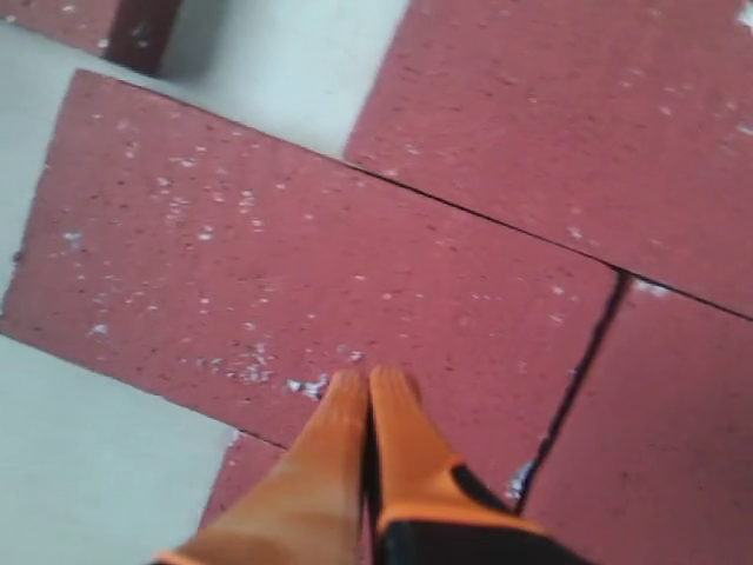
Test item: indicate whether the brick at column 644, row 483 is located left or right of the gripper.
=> To bring the tool in line with the brick at column 644, row 483, nudge it right.
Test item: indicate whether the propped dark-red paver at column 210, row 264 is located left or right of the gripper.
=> To bring the tool in line with the propped dark-red paver at column 210, row 264, nudge it left.
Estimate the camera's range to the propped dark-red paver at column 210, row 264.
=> The propped dark-red paver at column 210, row 264 has a depth from the camera of 0.245 m.
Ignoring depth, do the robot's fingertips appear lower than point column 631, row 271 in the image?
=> Yes.
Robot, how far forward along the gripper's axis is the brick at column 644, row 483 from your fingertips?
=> The remaining forward travel before the fingers are even with the brick at column 644, row 483 is 0.085 m.
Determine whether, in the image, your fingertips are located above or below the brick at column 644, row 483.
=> The fingertips appear above the brick at column 644, row 483 in the image.
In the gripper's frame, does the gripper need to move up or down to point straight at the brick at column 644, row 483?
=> For pointing at the brick at column 644, row 483, the required vertical shift in the gripper frame is down.
